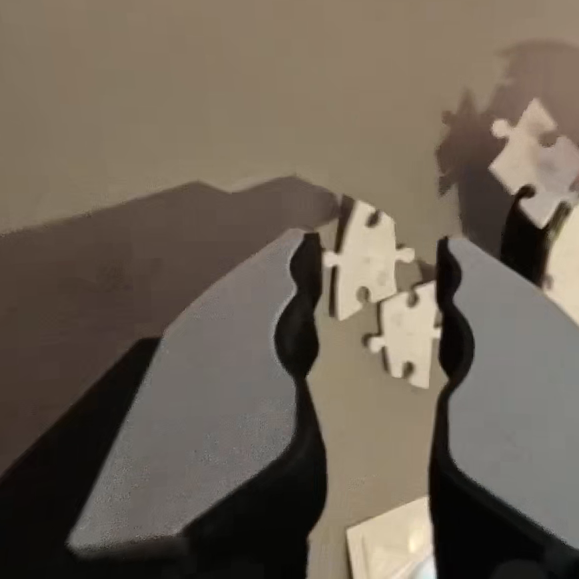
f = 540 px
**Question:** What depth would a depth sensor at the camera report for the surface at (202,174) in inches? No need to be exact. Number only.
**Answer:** 6

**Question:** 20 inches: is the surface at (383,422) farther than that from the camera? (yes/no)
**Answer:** No.

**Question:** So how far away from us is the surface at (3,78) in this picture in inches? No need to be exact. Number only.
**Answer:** 6

